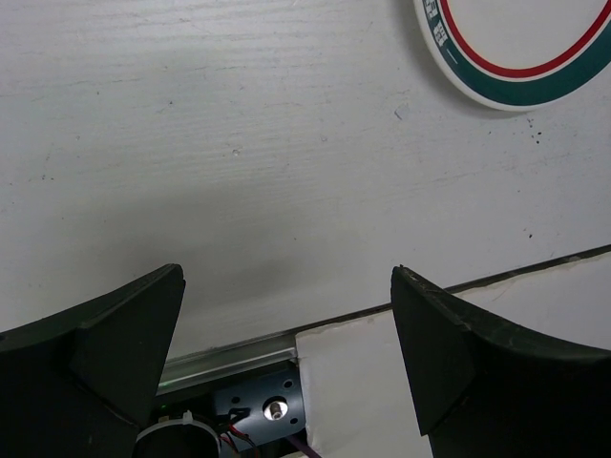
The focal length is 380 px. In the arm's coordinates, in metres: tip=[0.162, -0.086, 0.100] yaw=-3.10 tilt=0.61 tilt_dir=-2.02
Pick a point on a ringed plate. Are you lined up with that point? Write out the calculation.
Ringed plate: at (521, 49)
Spot straight below the gripper: (245, 210)
Offset right in the picture ≈ 0.180 m
Offset up in the picture ≈ 0.096 m
Picture right, in the arm's axes = (cos(yaw), sin(yaw)) = (cos(-3.10), sin(-3.10)) = (-0.999, -0.042)
Picture up, in the arm's axes = (-sin(yaw), cos(yaw)) = (0.042, -0.999)
Move = offset right × picture right + offset up × picture up = 0.180 × (-0.999, -0.042) + 0.096 × (0.042, -0.999) = (-0.176, -0.103) m
New position = tip + move = (0.162, -0.086) + (-0.176, -0.103) = (-0.014, -0.189) m
Length of the move = √((-0.176)² + (-0.103)²) = 0.204 m
Lined up (within 0.02 m)? 0.204 ≥ 0.02, so no
